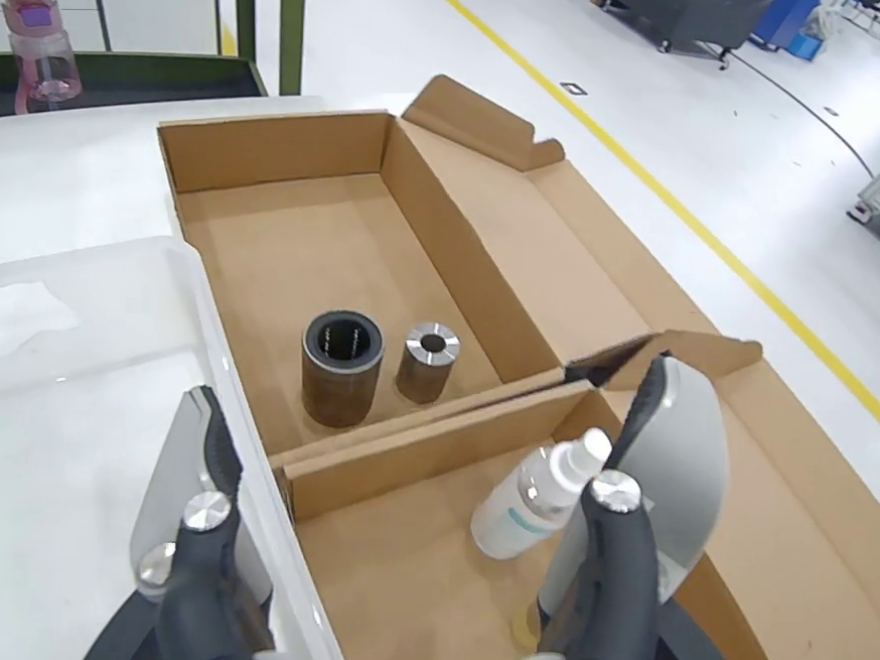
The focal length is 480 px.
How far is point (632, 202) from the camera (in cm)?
179.3
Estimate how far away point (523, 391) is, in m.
0.32
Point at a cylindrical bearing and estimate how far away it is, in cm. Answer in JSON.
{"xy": [329, 384], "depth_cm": 30.4}
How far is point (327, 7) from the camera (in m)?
2.19
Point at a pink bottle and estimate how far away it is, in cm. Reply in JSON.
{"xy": [38, 37], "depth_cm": 59.4}
